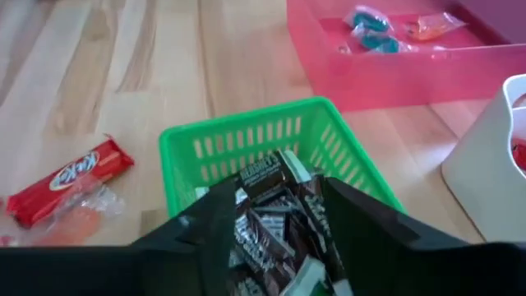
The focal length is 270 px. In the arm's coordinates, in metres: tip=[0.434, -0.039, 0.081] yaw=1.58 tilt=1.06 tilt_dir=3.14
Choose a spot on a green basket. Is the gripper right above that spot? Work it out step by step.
Green basket: pixel (209, 147)
Going straight down, the gripper lands at: (278, 243)
Gap right in the image ≈ -0.043 m
Gap up in the image ≈ 0.055 m
Image right, in the arm's axes = (cos(yaw), sin(yaw)) = (cos(1.58), sin(1.58)) = (-0.009, 1.000)
Image up, in the arm's axes = (-sin(yaw), cos(yaw)) = (-1.000, -0.009)
Move = gap right × image right + gap up × image up = -0.043 × (-0.009, 1.000) + 0.055 × (-1.000, -0.009) = (-0.055, -0.043) m
New position = tip + move = (0.434, -0.039) + (-0.055, -0.043) = (0.379, -0.082) m
Distance to move = √((-0.055)² + (-0.043)²) = 0.070 m
Lined up (within 0.02 m)? 0.070 ≥ 0.02, so no
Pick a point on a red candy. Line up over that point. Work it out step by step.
Red candy: pixel (34, 204)
Going straight down, the gripper lands at: (278, 243)
Gap right in the image ≈ -0.157 m
Gap up in the image ≈ 0.026 m
Image right, in the arm's axes = (cos(yaw), sin(yaw)) = (cos(1.58), sin(1.58)) = (-0.009, 1.000)
Image up, in the arm's axes = (-sin(yaw), cos(yaw)) = (-1.000, -0.009)
Move = gap right × image right + gap up × image up = -0.157 × (-0.009, 1.000) + 0.026 × (-1.000, -0.009) = (-0.025, -0.157) m
New position = tip + move = (0.434, -0.039) + (-0.025, -0.157) = (0.409, -0.196) m
Distance to move = √((-0.025)² + (-0.157)²) = 0.159 m
Already lined up (within 0.02 m)? 0.159 ≥ 0.02, so no
